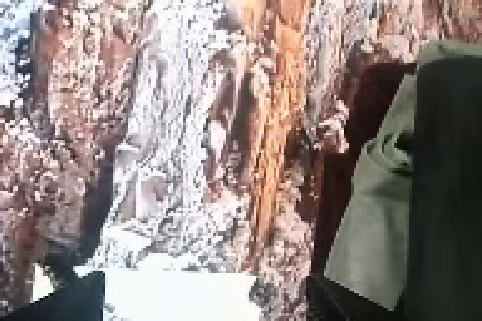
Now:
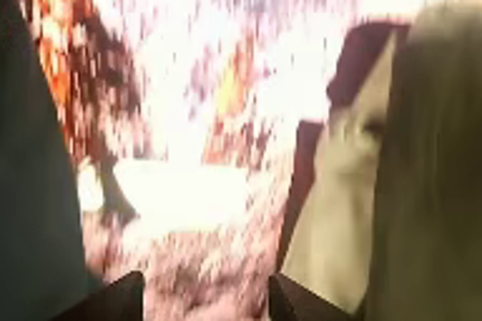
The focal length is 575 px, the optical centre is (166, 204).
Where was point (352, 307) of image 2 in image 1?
[383, 303]
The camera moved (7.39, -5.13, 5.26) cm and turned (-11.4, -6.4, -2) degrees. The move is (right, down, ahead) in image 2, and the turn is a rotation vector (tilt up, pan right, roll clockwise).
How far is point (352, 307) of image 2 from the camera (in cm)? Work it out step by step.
In image 1: (383, 303)
Lens distortion: small
With the camera's turn undone = (383, 303) rotated by (11.4, 6.4, 2) degrees = (454, 198)
Parallax in y = 198 − 307 = -109 px
Pixels from centre = 198 − 204 = -6 px
Depth = (focal length × move down − pixels from centre × move ahead) ÷ parallax = (575 × (-5.13) − (-6) × 5.26) ÷ (-109) = (-2949.75 − (-31.56)) ÷ (-109) = -2918.19 ÷ (-109) = 26.8 cm
